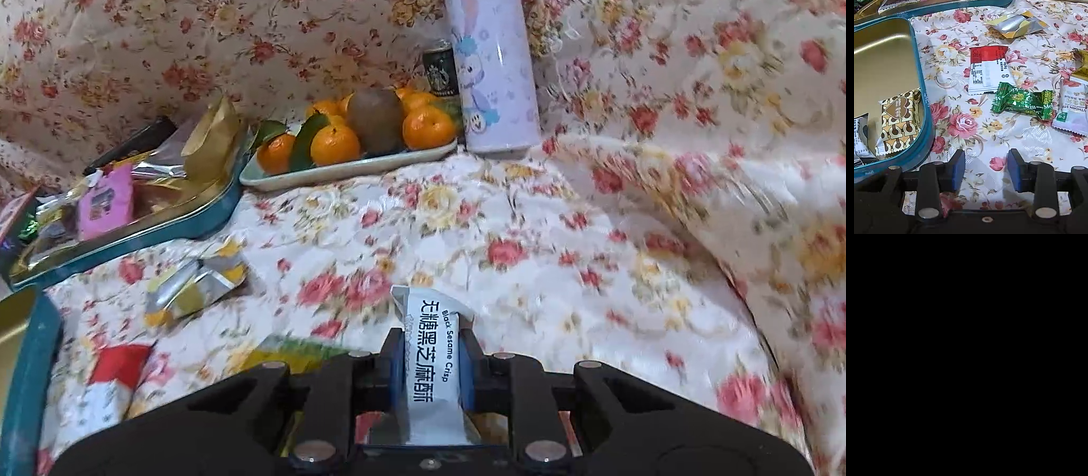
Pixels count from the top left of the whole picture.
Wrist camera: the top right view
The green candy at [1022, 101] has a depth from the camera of 0.182 metres.
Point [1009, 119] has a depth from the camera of 0.186 metres.
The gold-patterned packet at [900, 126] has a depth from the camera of 0.168 metres.
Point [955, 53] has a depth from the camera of 0.239 metres.
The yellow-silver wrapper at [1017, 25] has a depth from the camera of 0.241 metres.
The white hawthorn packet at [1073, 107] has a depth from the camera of 0.173 metres.
